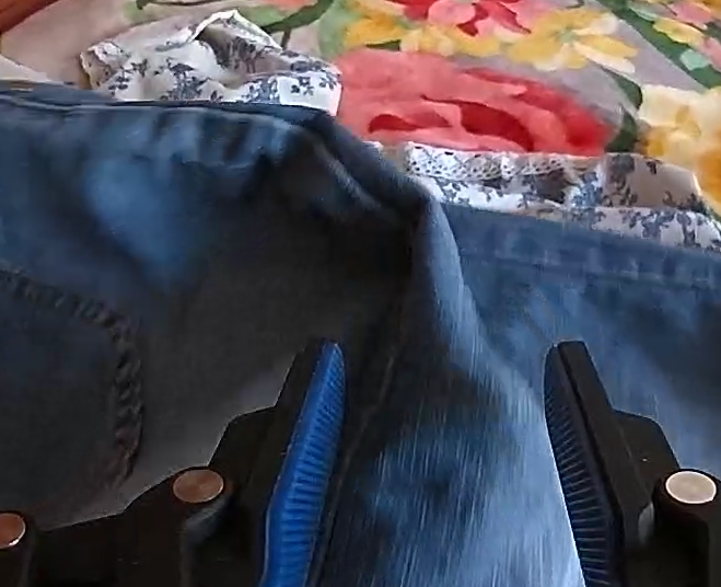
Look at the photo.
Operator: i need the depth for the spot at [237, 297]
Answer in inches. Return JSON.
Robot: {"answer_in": 8.2}
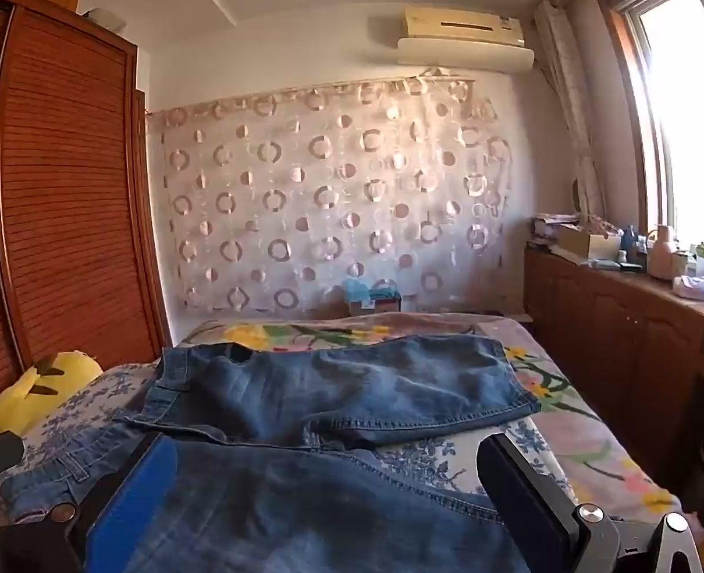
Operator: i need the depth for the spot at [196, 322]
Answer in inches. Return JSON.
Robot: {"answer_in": 88.7}
